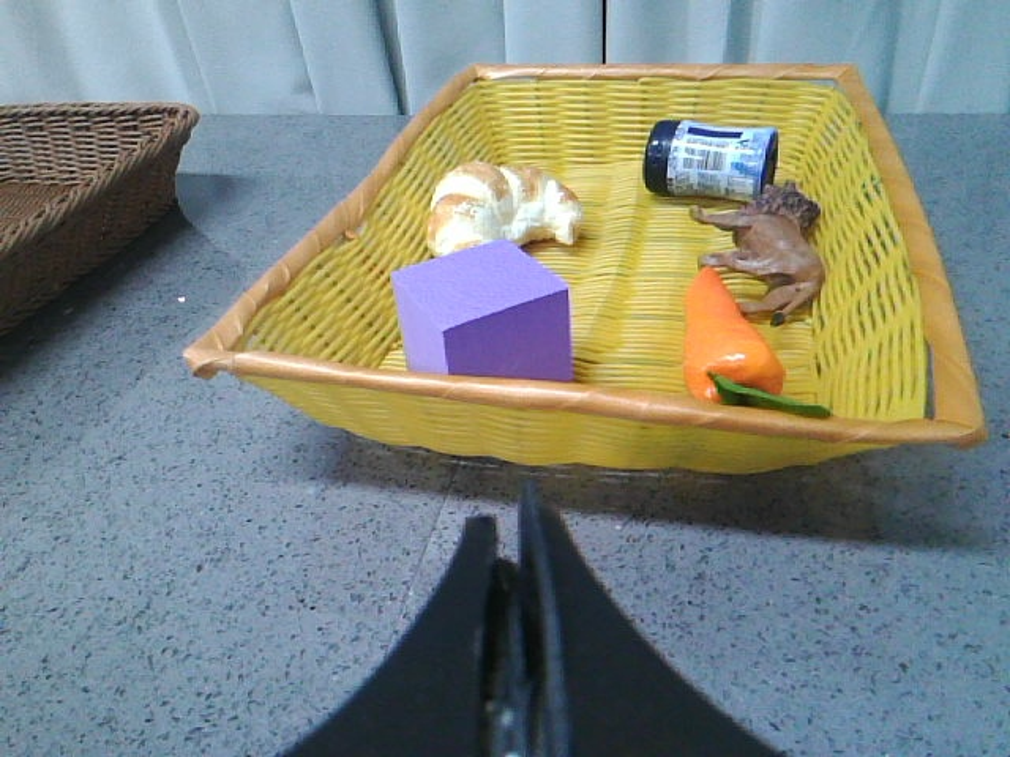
From the camera's view, relative to the dark jar, the croissant is on the left.
For the dark jar to get to the purple block @ <482, 309>, it must be dragged across the image to the left.
Centring the toy lion horizontally in the photo means moving it to the left.
The carrot, compared to the purple block @ <482, 309>, appears on the right side in the image.
